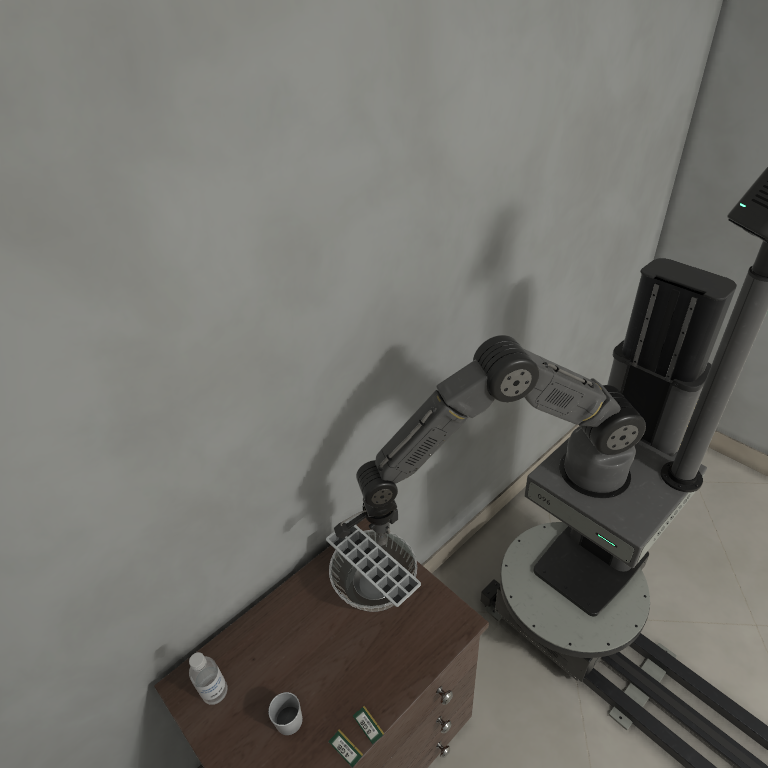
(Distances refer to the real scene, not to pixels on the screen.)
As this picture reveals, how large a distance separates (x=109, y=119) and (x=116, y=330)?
11.40 inches

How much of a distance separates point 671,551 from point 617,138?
1.431 metres

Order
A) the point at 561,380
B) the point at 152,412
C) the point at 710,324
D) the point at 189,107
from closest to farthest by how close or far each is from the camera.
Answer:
the point at 189,107 < the point at 152,412 < the point at 561,380 < the point at 710,324

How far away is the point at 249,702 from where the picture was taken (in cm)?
121.5

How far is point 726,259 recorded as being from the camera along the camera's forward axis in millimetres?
2055

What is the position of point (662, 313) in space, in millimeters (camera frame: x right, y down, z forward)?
(599, -152, 1248)

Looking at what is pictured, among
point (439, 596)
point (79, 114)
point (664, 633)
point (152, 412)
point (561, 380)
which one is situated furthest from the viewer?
point (664, 633)

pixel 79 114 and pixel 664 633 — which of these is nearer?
pixel 79 114

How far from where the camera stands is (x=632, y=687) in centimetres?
174.5

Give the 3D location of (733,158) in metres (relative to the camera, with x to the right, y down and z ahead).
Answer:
(1.137, -0.733, 1.888)

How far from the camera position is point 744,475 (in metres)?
2.343

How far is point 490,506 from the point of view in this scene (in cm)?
219.4

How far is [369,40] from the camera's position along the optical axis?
0.939m

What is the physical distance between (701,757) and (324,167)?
1782 mm

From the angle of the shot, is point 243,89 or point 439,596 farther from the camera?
point 439,596

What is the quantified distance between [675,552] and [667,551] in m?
0.027

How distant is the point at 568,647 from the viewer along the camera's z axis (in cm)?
161.1

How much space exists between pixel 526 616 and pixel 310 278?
1.197m

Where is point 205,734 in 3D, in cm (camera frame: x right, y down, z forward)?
(-36.1, 70.9, 117.3)

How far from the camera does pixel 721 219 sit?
78.89 inches

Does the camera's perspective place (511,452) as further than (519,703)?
Yes

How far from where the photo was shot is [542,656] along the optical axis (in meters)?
1.842

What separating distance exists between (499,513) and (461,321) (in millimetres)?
1050
